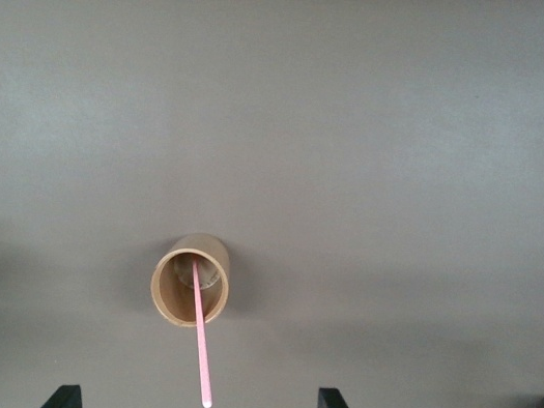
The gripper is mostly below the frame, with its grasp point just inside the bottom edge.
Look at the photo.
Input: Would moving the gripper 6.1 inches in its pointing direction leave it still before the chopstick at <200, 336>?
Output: yes
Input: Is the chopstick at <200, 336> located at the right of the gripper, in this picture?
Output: no
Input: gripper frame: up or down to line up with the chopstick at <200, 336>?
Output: down
